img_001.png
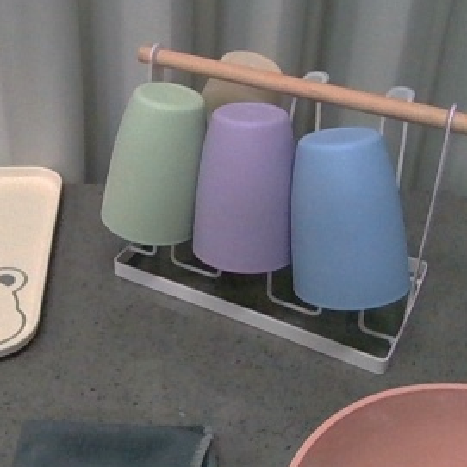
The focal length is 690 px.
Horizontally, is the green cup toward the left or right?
left
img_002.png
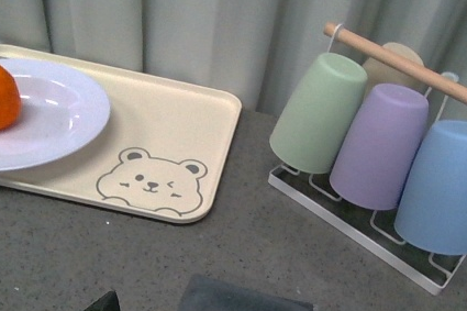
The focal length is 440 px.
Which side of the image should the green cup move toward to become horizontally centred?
left
